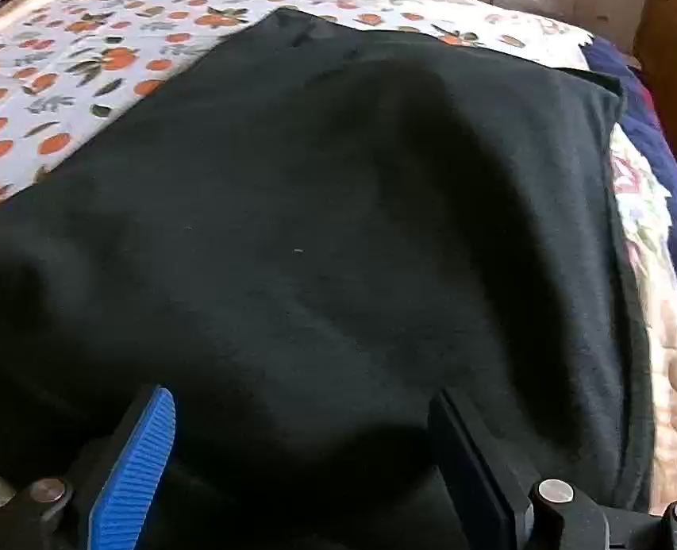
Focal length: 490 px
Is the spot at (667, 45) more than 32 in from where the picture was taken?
yes
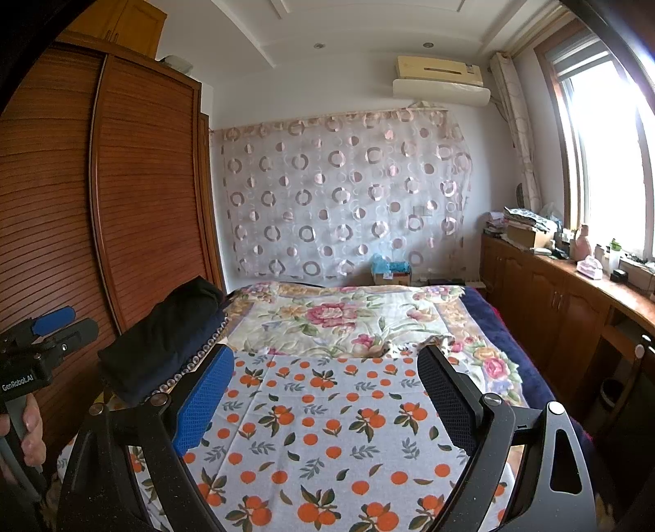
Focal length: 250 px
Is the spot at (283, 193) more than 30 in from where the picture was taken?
yes
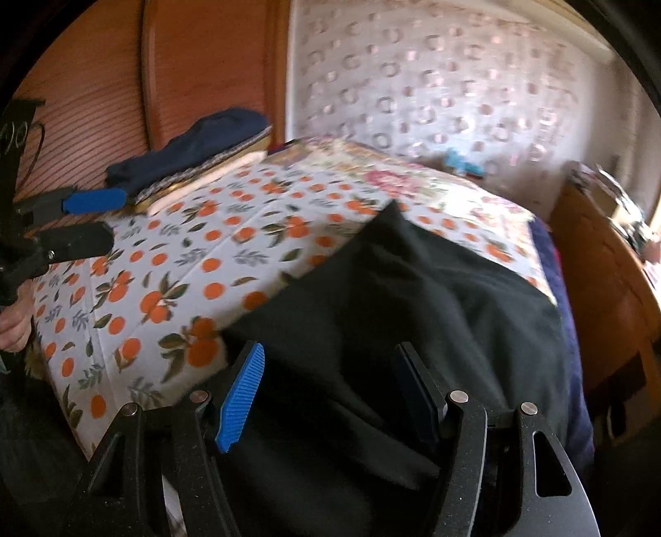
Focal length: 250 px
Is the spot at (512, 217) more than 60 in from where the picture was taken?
no
